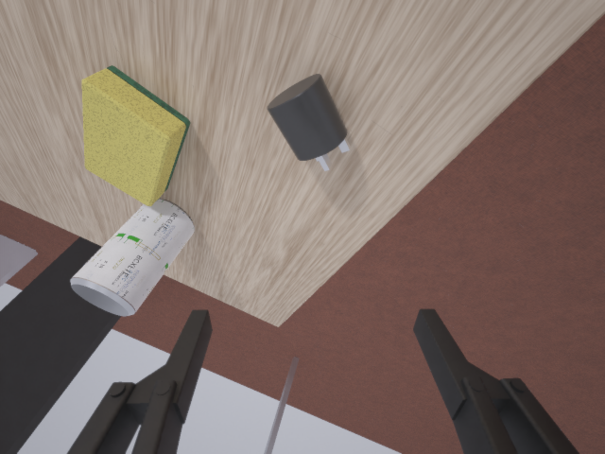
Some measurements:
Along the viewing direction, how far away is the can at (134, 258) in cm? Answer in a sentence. Looking through the camera, the can at (134, 258) is about 28.6 cm away.
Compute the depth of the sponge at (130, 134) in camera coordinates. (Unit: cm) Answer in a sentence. The camera sees the sponge at (130, 134) at a depth of 23.3 cm.
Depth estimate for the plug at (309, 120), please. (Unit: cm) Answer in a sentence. From the viewpoint of this photo, the plug at (309, 120) is 17.7 cm away.
